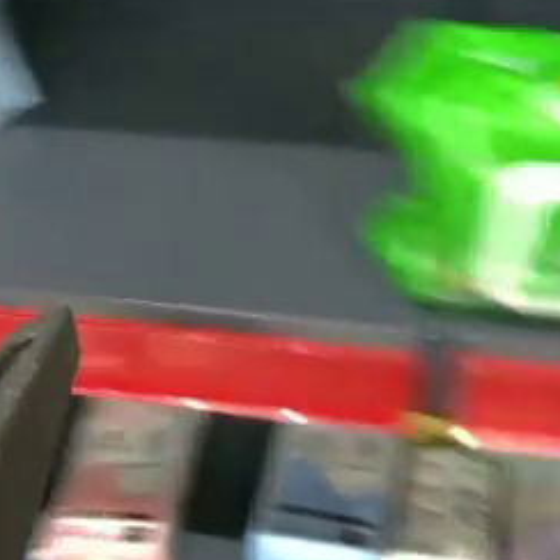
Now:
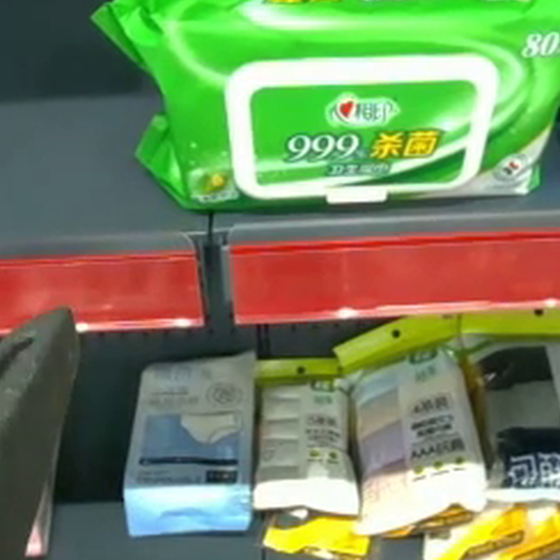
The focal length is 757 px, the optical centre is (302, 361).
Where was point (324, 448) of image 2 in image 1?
[471, 529]
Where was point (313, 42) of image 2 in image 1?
out of view
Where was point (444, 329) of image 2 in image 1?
out of view
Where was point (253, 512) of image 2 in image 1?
out of view
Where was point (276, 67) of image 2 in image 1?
out of view
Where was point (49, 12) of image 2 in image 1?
[274, 42]
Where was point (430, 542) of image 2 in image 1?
out of view
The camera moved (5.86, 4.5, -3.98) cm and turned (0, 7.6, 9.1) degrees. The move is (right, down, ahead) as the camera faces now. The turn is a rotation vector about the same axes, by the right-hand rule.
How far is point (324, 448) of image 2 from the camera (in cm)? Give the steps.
In image 1: (471, 529)
Lens distortion: small
With the camera's turn undone = (471, 529) rotated by (0, -7.6, -9.1) degrees = (392, 505)
Parallax in x = 392 - 324 = 68 px
Pixels from centre = 392 - 302 = 90 px
Depth = (focal length × move right - pixels from centre × move ahead) / parallax = (757 × 5.86 - 90 × (-3.98)) / 68 = (4436.02 - (-358.2)) / 68 = 4794.22 / 68 = 70.5 cm
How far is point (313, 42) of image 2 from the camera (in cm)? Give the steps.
In image 1: out of view, so can't triangulate
Depth by eye ≈ 29.6 cm
